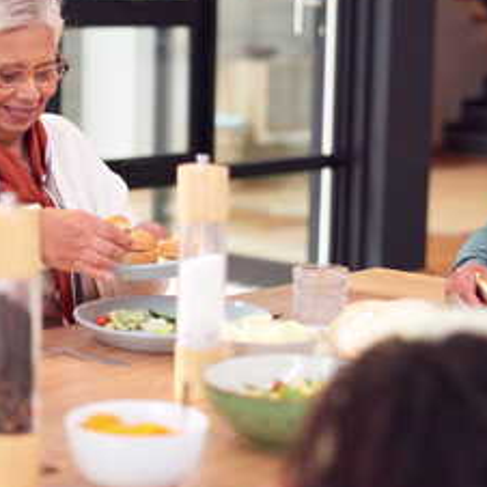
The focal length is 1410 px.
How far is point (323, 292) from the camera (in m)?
2.133
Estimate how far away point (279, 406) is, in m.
1.561
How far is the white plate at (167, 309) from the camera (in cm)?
220.9
